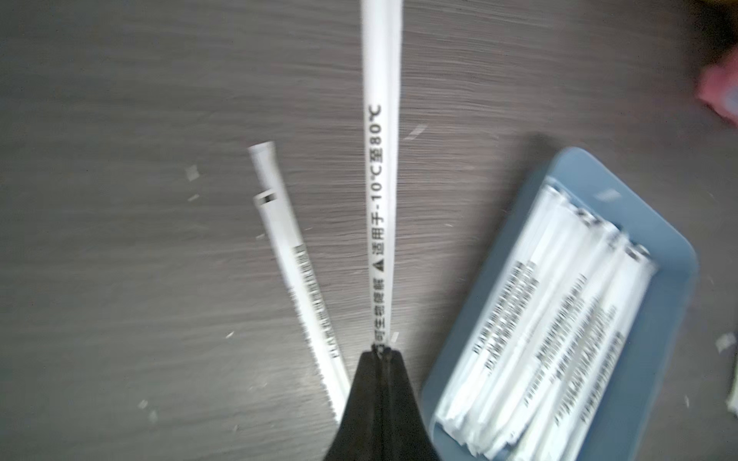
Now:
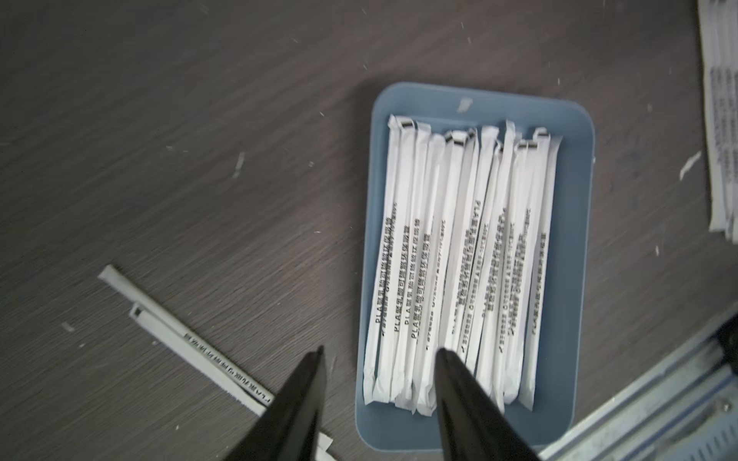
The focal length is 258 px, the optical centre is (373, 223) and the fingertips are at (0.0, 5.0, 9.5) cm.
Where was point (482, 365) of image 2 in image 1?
[534, 427]
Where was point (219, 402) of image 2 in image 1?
[287, 331]
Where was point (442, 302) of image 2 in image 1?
[524, 348]
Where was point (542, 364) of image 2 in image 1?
[583, 457]
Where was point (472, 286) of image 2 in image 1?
[554, 347]
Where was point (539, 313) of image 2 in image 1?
[595, 404]
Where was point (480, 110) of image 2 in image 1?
[615, 206]
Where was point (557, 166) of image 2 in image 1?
[649, 285]
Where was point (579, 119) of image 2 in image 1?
[686, 257]
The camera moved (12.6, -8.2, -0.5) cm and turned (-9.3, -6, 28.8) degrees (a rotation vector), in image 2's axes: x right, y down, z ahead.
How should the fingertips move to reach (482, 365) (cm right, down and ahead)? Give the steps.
Same point in image 1: (534, 427)
Lens distortion: small
Without the rotation = (534, 427) rotated by (9.3, 6, -28.8) degrees = (629, 277)
Shift in x = 629 - 482 = 147 px
Pixels from centre = 629 - 373 = 256 px
Depth = (focal length · move right - pixels from centre · move ahead) / shift = (258 · 12.6 - 256 · (-0.5)) / 147 = (3250.8 - (-128)) / 147 = 3378.8 / 147 = 23.0 cm
Right of the camera ≈ 9.7 cm
Down from the camera ≈ 11.8 cm
From the fingertips = (right, down, depth) - fingertips = (9.7, 11.8, 23.0) - (0.0, 5.0, 9.5) = (9.7, 6.8, 13.5) cm
Is that point where the fingertips would close? no
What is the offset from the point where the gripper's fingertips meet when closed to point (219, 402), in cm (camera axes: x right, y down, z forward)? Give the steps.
Same point in image 1: (287, 331)
Lens distortion: small
Without the rotation = (287, 331) rotated by (9.3, 6, -28.8) degrees = (367, 304)
Shift in x = 367 - 219 = 148 px
Pixels from centre = 367 - 373 = -6 px
Depth = (focal length · move right - pixels from centre · move ahead) / shift = (258 · 12.6 - (-6) · (-0.5)) / 148 = (3250.8 - 3) / 148 = 3247.8 / 148 = 21.9 cm
Right of the camera ≈ -13.1 cm
Down from the camera ≈ 14.2 cm
From the fingertips = (right, down, depth) - fingertips = (-13.1, 14.2, 21.9) - (0.0, 5.0, 9.5) = (-13.1, 9.2, 12.4) cm
Is that point where the fingertips would close? no
